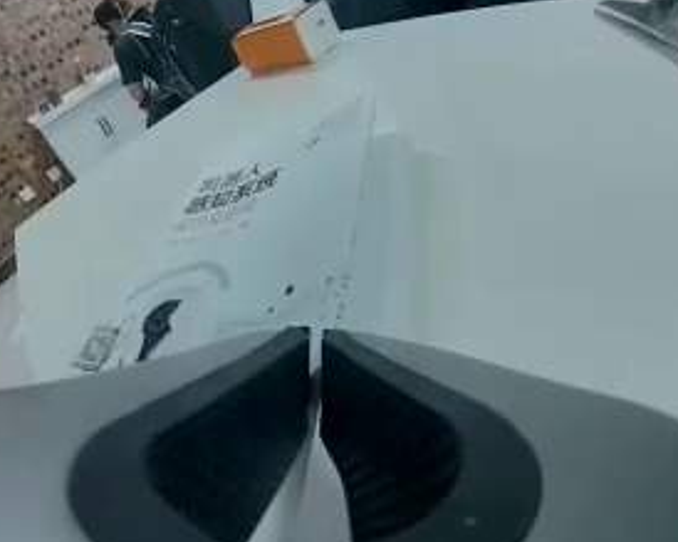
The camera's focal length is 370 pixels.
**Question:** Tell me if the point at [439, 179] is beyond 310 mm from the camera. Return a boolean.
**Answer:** false

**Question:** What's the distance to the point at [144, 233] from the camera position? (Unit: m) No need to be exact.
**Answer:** 0.30 m

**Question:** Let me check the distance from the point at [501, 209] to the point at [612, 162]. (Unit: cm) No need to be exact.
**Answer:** 7 cm

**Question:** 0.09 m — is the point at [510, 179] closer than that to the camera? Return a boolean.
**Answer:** false

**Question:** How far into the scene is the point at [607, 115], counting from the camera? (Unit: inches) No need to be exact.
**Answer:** 7 in

